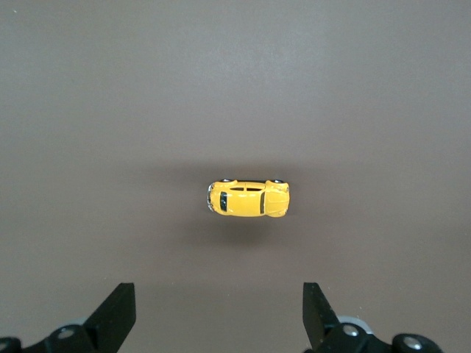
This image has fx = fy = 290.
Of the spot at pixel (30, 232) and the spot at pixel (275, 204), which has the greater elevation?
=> the spot at pixel (275, 204)
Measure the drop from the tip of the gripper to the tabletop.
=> 0.234 meters
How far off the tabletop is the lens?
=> 0.380 meters
